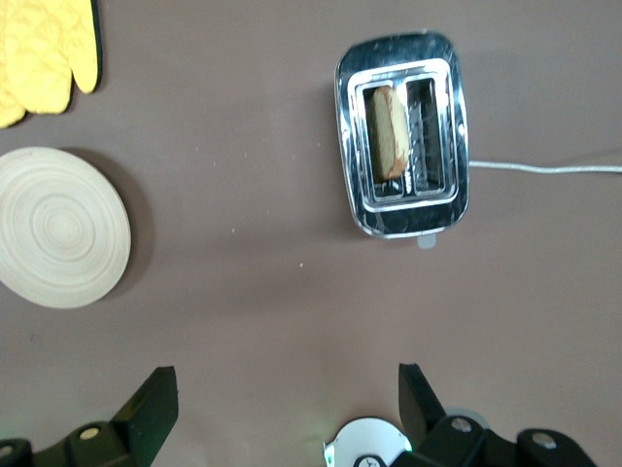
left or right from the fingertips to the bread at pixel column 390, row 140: right
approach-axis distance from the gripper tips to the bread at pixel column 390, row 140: 28.8 centimeters
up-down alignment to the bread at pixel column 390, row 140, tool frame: 13.6 centimeters up
